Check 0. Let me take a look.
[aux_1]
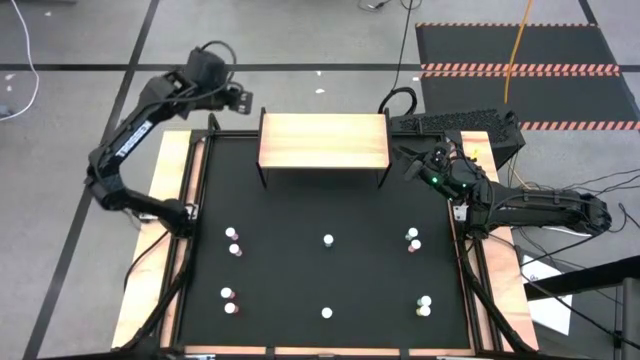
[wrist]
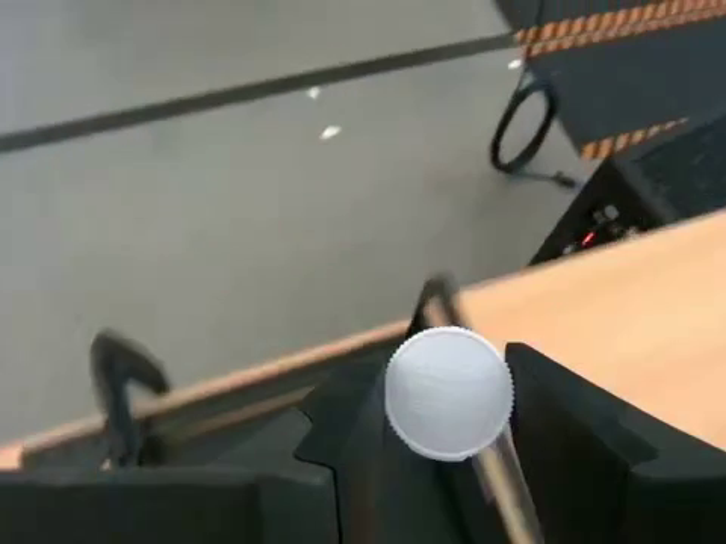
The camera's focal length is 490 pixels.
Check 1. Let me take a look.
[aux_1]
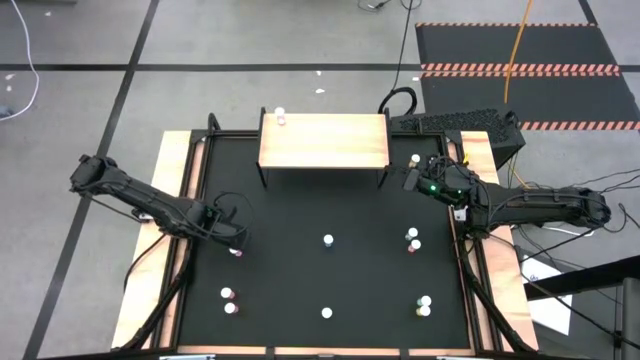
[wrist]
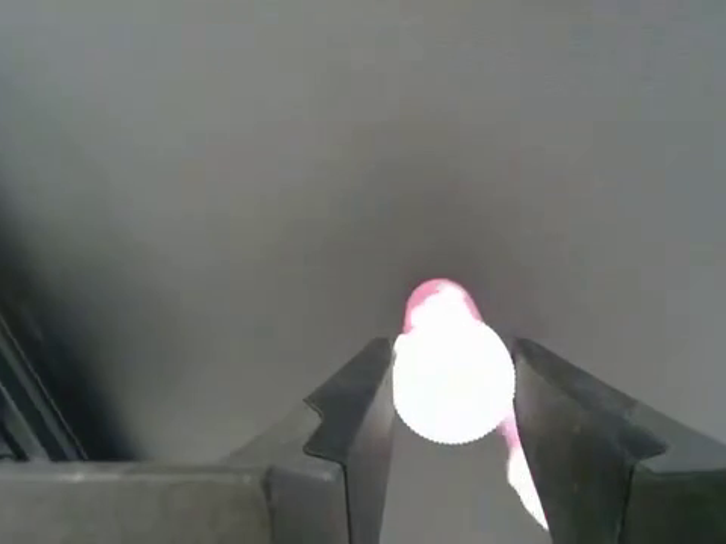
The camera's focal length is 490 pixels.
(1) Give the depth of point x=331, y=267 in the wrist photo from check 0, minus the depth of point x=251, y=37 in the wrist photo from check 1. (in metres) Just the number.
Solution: 1.20
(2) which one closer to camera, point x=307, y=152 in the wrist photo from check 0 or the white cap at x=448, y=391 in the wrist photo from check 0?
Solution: white cap at x=448, y=391 in the wrist photo from check 0
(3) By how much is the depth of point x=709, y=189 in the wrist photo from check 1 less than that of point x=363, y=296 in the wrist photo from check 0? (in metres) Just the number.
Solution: 1.16
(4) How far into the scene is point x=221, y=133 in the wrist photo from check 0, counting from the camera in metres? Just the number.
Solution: 1.52
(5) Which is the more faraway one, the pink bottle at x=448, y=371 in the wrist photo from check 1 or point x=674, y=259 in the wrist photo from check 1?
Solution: point x=674, y=259 in the wrist photo from check 1
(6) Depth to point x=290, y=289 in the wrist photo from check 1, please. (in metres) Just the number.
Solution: 0.16
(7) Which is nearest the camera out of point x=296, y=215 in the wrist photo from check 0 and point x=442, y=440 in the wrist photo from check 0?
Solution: point x=442, y=440 in the wrist photo from check 0
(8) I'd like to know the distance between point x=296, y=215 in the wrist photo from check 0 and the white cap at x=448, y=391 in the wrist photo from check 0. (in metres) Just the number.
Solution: 1.34
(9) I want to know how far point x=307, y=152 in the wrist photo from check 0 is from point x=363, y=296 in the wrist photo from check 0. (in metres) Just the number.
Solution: 0.49
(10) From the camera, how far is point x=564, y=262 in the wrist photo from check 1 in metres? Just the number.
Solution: 0.16
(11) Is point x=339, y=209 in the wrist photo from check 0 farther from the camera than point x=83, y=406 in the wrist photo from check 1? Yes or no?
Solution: yes
